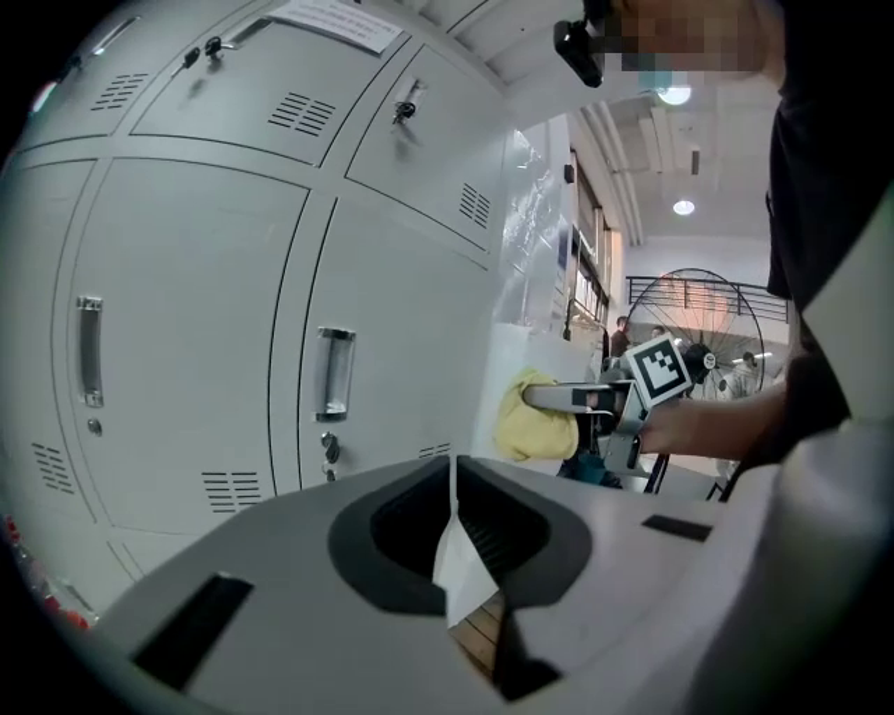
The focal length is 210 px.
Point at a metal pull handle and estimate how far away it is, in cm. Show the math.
Position in the image: (333, 374)
Opposite edges: (314, 374), (351, 376)
Apparent size = √((351 − 314)² + (376 − 374)²) = 37 px
Real size ≈ 4.1 cm
Distance from the camera = focal length × real size / apparent size = 210 × 4.1 / 37 = 23.3 cm
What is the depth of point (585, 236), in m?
2.985
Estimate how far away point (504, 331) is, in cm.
40.4
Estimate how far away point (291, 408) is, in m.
0.195
